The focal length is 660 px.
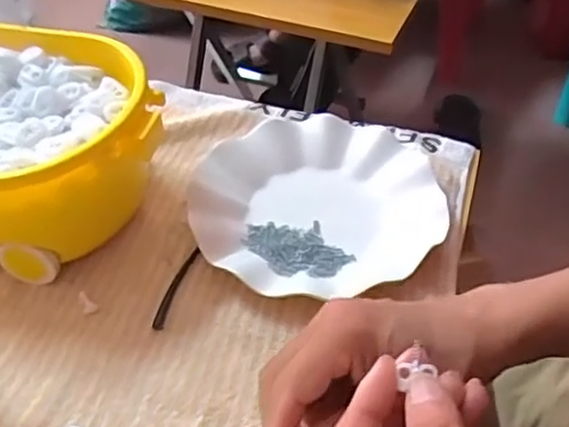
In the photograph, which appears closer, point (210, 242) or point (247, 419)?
point (247, 419)

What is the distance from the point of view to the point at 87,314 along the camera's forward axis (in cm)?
43.7

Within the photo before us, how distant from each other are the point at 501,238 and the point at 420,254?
76.5 cm

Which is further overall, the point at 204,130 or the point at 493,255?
the point at 493,255

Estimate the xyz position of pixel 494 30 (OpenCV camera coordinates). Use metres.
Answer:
(0.588, -0.512, 1.792)

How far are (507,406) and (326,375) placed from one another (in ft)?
0.60

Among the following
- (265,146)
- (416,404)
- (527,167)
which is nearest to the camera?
(416,404)

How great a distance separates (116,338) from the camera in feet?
1.39

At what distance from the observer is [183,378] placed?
406 millimetres

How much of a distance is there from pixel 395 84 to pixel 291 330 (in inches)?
55.65

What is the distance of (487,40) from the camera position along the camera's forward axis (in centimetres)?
175.8

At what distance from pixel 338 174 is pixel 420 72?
4.288ft

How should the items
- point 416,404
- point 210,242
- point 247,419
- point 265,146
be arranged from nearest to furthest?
point 416,404 → point 247,419 → point 210,242 → point 265,146

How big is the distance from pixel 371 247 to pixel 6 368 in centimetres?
24.9

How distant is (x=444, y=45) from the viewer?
1717 millimetres

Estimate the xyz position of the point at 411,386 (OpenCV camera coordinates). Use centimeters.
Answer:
(5.1, 7.0, 26.3)

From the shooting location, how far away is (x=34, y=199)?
1.341 ft

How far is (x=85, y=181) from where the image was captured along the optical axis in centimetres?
42.0

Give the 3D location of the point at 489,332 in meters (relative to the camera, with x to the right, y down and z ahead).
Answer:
(0.105, 0.061, 0.332)

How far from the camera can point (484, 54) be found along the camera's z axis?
5.746 feet

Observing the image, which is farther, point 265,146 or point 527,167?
point 527,167

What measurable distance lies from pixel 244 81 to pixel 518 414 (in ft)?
3.52

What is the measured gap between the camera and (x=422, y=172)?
1.649 ft
